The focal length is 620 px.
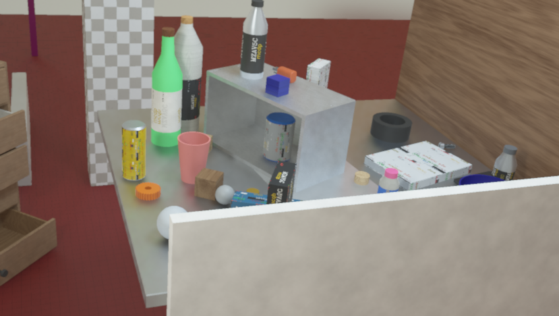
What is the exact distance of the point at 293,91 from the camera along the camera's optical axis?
151.5 cm

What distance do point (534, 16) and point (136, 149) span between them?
100.5cm

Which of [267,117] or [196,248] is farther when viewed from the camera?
[267,117]

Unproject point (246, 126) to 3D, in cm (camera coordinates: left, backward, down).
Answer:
(9.2, -175.9, -8.9)

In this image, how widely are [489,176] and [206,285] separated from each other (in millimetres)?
927

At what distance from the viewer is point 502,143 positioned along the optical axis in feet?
5.42

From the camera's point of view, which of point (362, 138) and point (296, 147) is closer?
point (296, 147)

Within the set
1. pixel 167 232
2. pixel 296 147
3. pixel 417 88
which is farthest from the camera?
pixel 417 88

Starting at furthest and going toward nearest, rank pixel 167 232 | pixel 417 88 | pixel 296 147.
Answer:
pixel 417 88 > pixel 296 147 > pixel 167 232

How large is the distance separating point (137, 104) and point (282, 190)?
172.6cm

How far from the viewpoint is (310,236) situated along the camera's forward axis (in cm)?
83.0

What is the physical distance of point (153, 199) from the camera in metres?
1.37

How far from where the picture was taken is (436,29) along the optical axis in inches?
74.56

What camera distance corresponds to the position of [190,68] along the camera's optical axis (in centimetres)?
161.8

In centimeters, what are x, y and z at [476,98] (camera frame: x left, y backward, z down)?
(-55.1, -174.0, -16.7)

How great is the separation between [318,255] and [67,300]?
1.53 metres

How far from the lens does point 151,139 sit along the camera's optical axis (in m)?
1.62

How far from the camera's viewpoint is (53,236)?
2.33m

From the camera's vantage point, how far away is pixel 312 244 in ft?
2.75

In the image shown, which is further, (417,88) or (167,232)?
(417,88)

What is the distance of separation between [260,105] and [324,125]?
34.5 centimetres

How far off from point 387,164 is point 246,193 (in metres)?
0.43

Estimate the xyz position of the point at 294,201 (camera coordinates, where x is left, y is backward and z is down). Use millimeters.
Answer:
(-32, -1341, 93)
